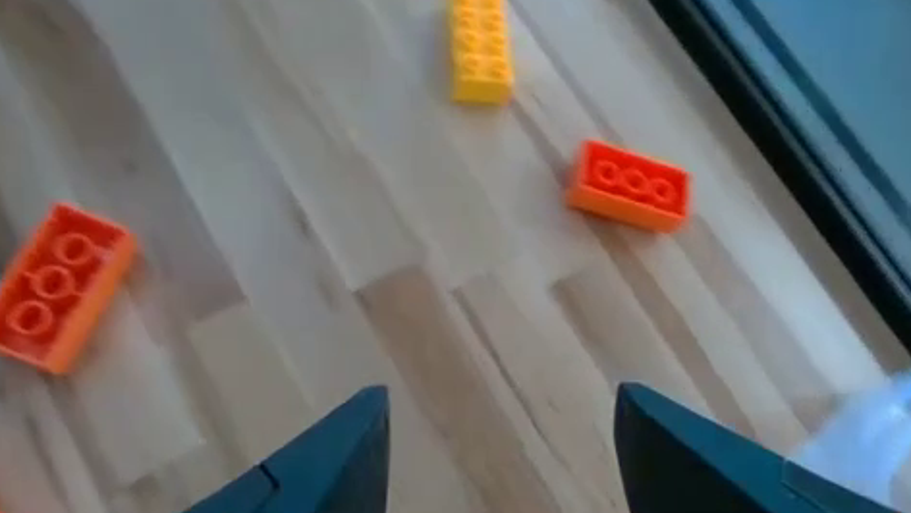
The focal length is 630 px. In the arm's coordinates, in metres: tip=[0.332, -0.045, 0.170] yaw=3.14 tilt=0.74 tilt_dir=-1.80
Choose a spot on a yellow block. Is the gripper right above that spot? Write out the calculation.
Yellow block: at (479, 43)
Where the gripper would land: (390, 488)
Error right in the image ≈ 0.038 m
Error up in the image ≈ 0.235 m
Image right, in the arm's axes = (cos(yaw), sin(yaw)) = (cos(3.14), sin(3.14)) = (-1.000, 0.002)
Image up, in the arm's axes = (-sin(yaw), cos(yaw)) = (-0.002, -1.000)
Move = error right × image right + error up × image up = 0.038 × (-1.000, 0.002) + 0.235 × (-0.002, -1.000) = (-0.038, -0.235) m
Target = tip + move = (0.332, -0.045) + (-0.038, -0.235) = (0.294, -0.280) m
Length of the move = √((-0.038)² + (-0.235)²) = 0.238 m
Lined up (within 0.02 m)? 0.238 ≥ 0.02, so no
